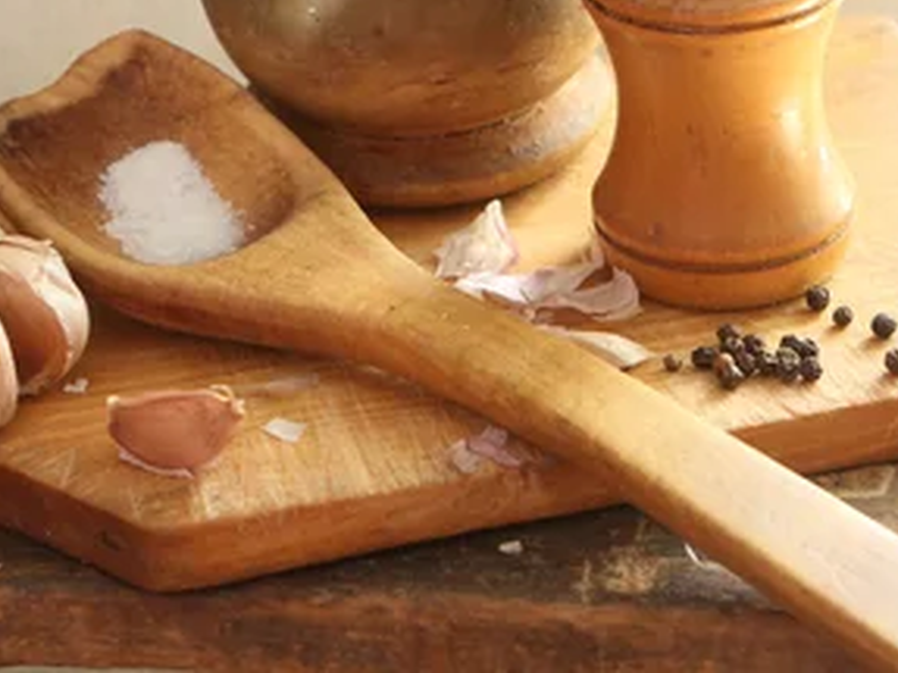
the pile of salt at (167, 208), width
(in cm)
2.9

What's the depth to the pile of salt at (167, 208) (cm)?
88.2

